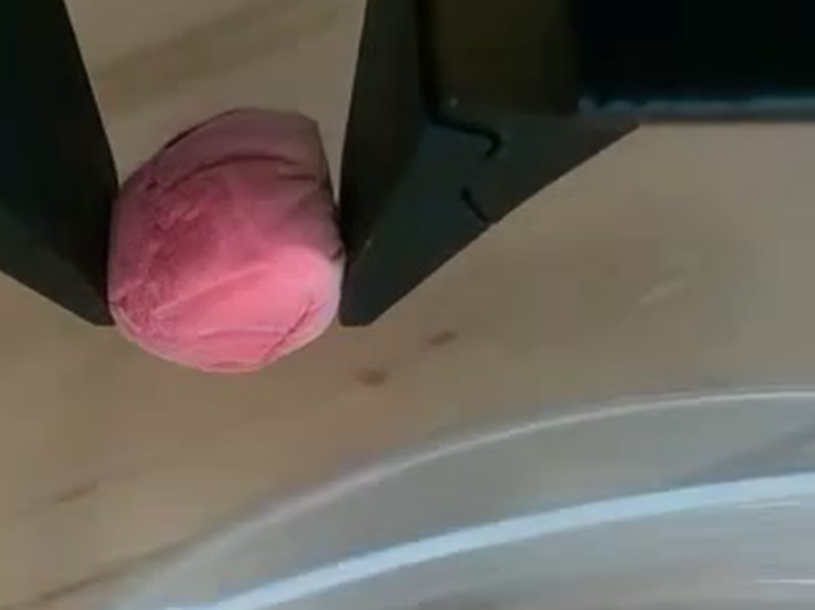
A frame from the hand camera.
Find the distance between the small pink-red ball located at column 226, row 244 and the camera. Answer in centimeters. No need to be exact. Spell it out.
Eight centimetres
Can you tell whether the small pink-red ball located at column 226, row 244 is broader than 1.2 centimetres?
Yes
